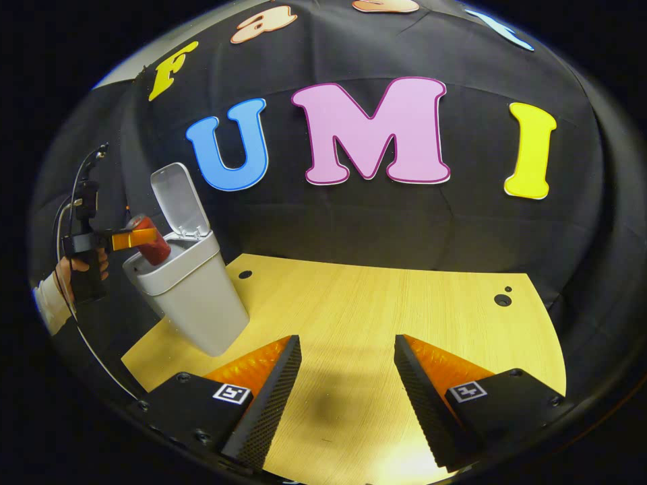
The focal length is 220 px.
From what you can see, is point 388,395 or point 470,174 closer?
point 388,395

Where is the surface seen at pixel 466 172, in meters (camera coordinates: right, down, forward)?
(0.331, -0.192, 0.400)

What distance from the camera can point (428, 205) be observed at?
0.49 metres

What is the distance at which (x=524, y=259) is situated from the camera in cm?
44.4

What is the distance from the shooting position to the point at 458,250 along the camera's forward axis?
53.2cm

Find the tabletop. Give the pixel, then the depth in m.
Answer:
(377,303), 0.526 m

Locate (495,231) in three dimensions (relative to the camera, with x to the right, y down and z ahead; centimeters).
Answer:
(46.3, -3.9, 44.7)

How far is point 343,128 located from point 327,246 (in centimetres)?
40.6

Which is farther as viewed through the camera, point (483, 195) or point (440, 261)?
point (440, 261)

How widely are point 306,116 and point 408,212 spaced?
382 mm

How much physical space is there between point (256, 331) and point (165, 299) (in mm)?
259

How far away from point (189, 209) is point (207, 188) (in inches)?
11.70

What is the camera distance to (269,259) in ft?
2.70

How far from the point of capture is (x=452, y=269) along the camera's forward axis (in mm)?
576

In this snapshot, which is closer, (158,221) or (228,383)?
(228,383)

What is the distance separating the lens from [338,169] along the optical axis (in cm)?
51.4

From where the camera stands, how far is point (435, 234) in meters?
0.53

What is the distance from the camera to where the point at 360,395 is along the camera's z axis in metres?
0.30
